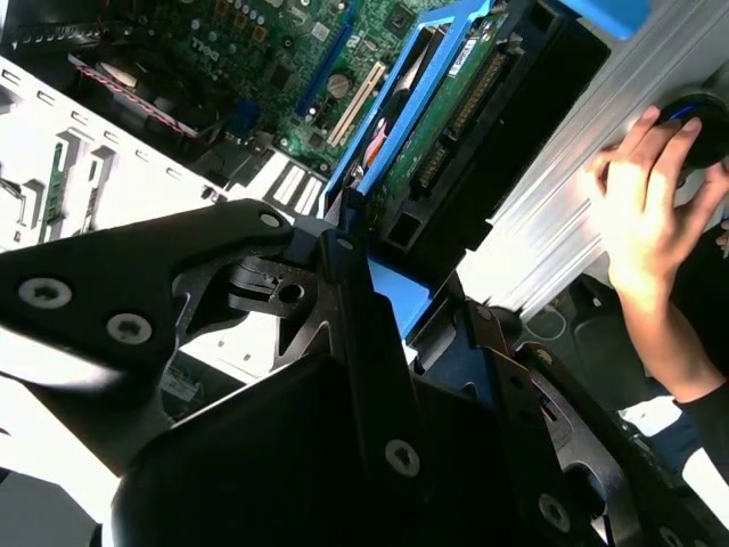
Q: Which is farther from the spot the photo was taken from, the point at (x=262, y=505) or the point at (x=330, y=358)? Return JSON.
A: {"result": "point at (x=330, y=358)"}
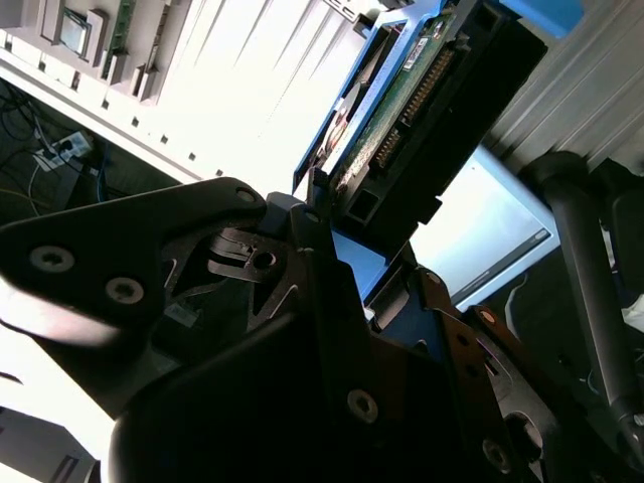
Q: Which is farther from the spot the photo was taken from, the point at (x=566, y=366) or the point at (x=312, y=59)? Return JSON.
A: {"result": "point at (x=566, y=366)"}
